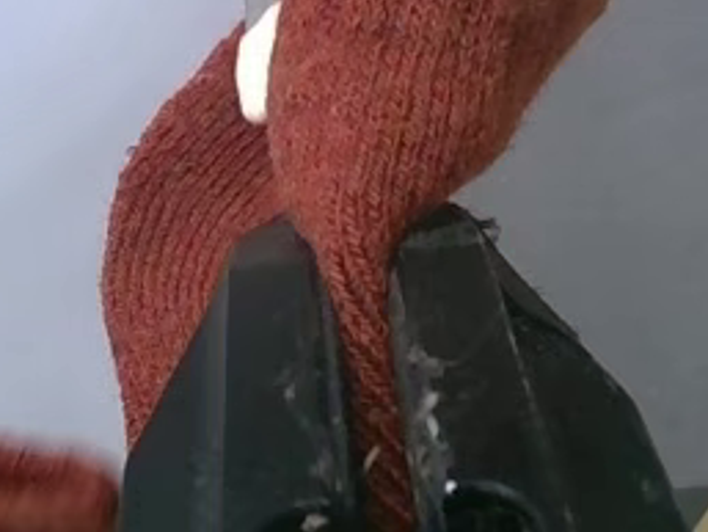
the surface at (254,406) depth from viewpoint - 0.072 m
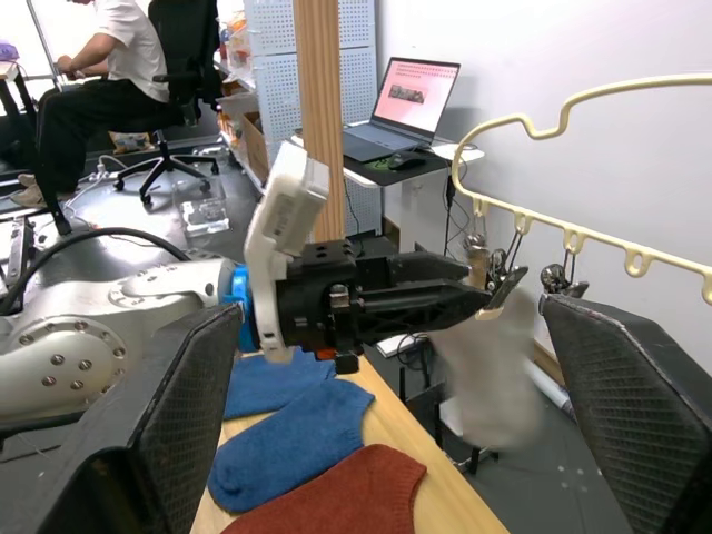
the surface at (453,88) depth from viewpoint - 1.395 m
